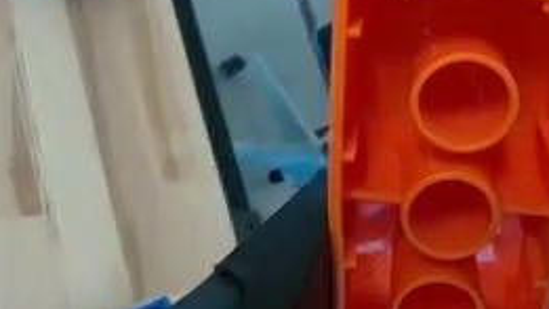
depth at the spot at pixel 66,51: 17.5 inches
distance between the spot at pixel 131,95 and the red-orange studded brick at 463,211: 15.9 inches
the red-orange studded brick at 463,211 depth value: 3.4 inches
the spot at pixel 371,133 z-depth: 3.4 inches
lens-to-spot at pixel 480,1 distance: 2.9 inches
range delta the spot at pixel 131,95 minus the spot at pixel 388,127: 15.1 inches
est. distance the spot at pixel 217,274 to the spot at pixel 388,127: 1.1 inches
